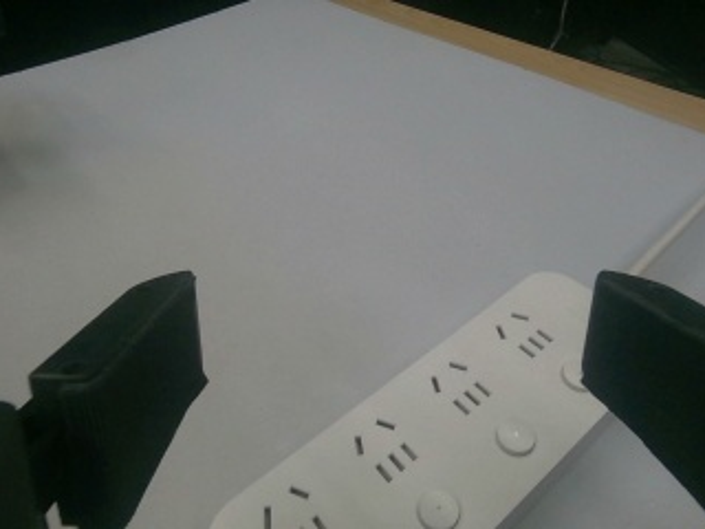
- proximity winner the spot at (655, 214) vs the spot at (573, 486): The spot at (573, 486)
- greater camera distance (the spot at (230, 402), the spot at (53, 243)): The spot at (53, 243)
- nearer the camera, the spot at (102, 327) or the spot at (188, 455): The spot at (102, 327)
- the spot at (446, 188) observed depth: 35.0cm
- spatial distance the spot at (230, 402) to the spot at (53, 243): 18.9cm
